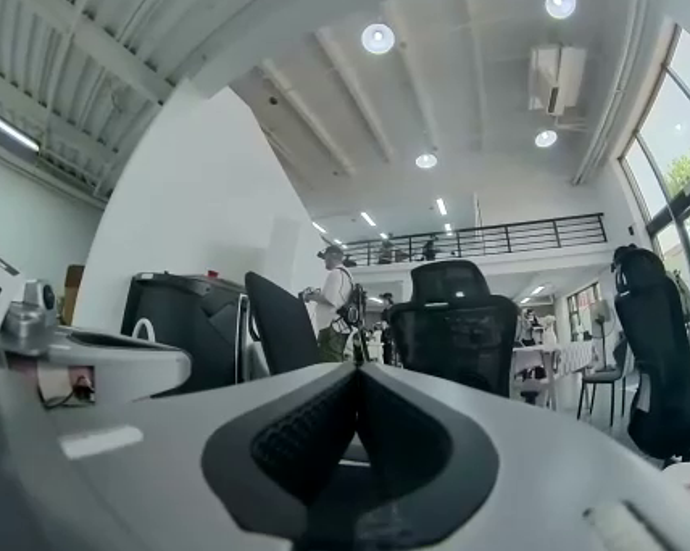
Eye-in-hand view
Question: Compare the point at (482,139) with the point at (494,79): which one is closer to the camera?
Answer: point at (494,79)

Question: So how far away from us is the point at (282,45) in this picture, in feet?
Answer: 3

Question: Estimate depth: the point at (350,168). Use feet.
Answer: 23

